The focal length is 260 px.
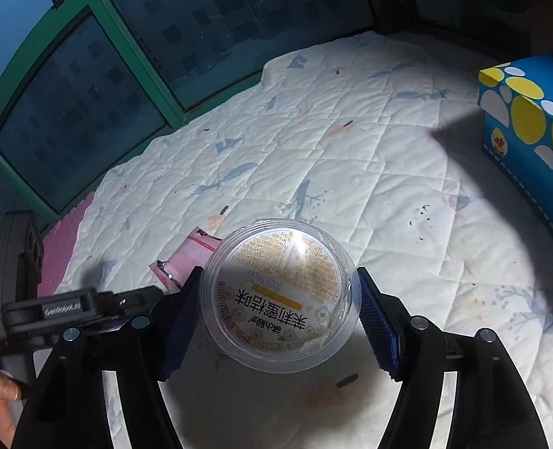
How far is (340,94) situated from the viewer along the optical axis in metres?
0.34

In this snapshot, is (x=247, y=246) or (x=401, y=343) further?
(x=247, y=246)

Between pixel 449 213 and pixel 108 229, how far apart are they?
1.677 feet

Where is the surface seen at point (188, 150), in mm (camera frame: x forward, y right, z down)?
(442, -165, -136)

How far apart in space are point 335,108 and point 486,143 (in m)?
0.21

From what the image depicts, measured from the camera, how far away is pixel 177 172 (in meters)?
0.41

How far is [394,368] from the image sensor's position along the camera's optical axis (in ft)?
0.20

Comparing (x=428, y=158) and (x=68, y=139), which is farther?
(x=68, y=139)

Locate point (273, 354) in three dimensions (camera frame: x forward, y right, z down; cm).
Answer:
(9.7, -0.1, 5.4)

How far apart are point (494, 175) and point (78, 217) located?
2.723 feet

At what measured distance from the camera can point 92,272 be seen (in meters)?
0.34

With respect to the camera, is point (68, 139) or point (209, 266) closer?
point (209, 266)

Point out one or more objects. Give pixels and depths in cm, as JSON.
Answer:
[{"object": "white quilt", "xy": [361, 170], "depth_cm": 23.8}, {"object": "yellow printed lid", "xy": [280, 296], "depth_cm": 10.7}, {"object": "pink mat", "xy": [66, 236], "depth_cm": 52.0}]

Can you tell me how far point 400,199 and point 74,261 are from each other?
552 millimetres

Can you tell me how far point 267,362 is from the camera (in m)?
0.10

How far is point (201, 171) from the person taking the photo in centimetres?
37.1

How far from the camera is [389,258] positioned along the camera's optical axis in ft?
0.58

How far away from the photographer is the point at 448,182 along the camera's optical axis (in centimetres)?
18.4
